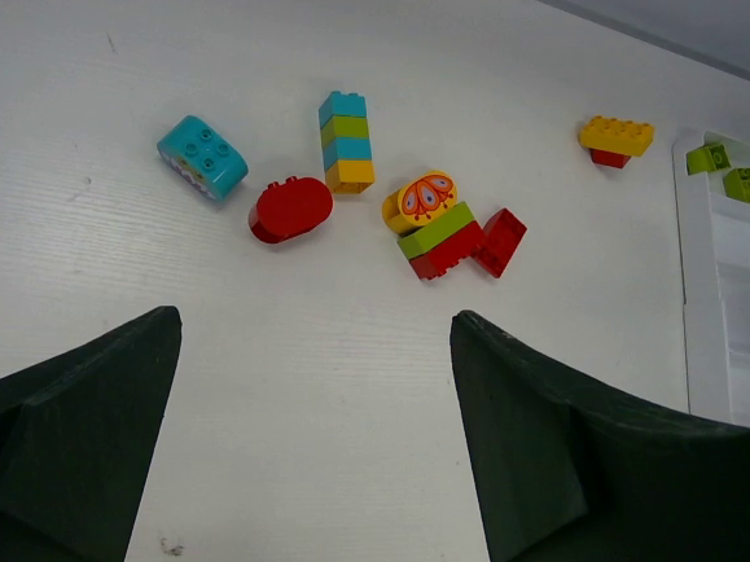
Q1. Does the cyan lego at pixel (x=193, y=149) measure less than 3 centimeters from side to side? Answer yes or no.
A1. No

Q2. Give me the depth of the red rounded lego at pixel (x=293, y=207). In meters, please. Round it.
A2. Approx. 0.39 meters

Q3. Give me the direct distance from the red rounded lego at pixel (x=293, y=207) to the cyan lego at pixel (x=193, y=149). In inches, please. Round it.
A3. Approx. 3 inches

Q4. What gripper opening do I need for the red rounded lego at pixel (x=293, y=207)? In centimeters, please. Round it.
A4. Approx. 4 centimeters

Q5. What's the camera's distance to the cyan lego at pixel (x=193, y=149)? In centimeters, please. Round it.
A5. Approx. 36 centimeters

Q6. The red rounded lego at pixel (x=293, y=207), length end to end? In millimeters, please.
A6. Approx. 66 millimeters

